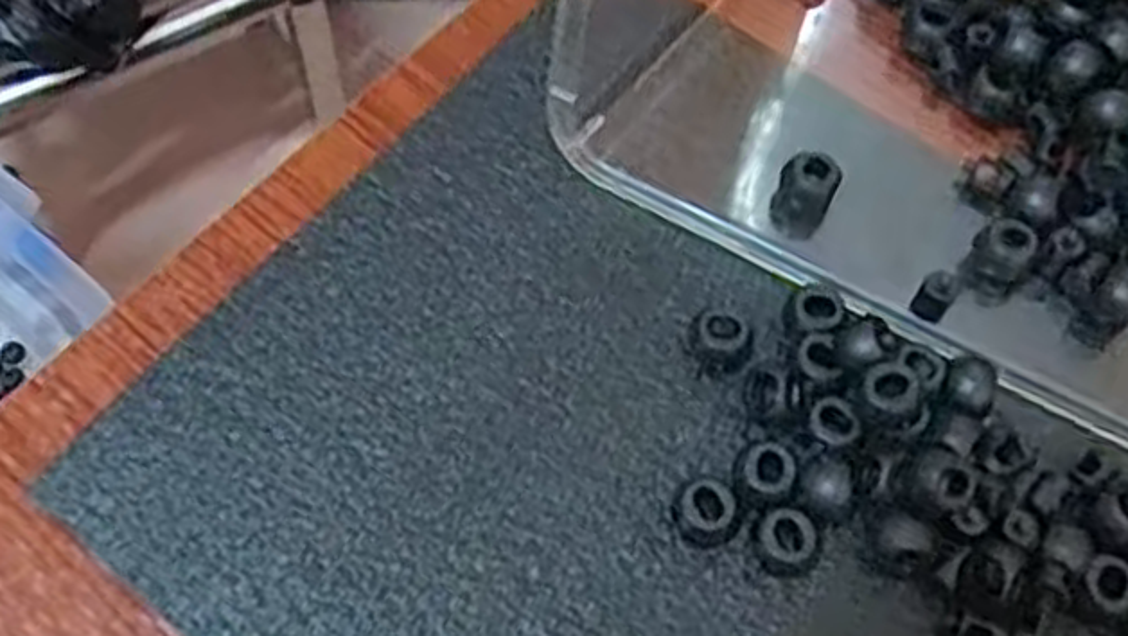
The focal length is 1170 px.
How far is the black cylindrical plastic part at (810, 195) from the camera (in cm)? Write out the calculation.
Endpoints: (822, 153), (784, 233)
True size ≈ 2.6 cm
Size in the image = sqrt((822 - 784)^2 + (233 - 153)^2) = 89 px
Depth = focal length * true size / size in the image = 1170 * 2.6 / 89 = 34.2 cm
